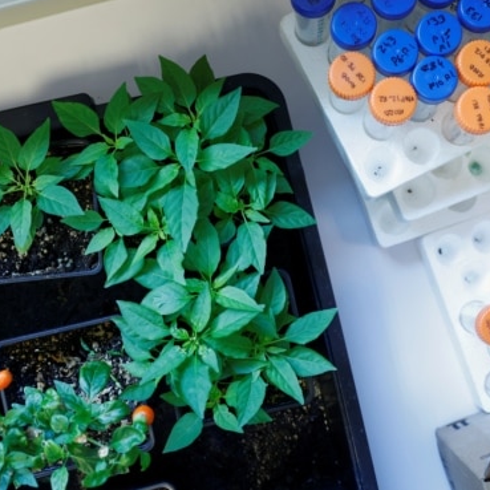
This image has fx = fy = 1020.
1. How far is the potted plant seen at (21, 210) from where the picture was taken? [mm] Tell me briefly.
Estimated at 512 millimeters.
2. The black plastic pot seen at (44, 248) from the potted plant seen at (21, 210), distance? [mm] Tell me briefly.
Straight line: 57 millimeters.
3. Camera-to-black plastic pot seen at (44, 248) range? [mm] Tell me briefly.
Depth: 565 millimeters.
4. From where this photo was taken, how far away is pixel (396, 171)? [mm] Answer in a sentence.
It's 530 millimeters away.
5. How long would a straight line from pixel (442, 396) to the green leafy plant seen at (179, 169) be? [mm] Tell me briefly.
~219 millimeters
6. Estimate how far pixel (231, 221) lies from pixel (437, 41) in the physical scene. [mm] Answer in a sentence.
It's about 137 millimeters.
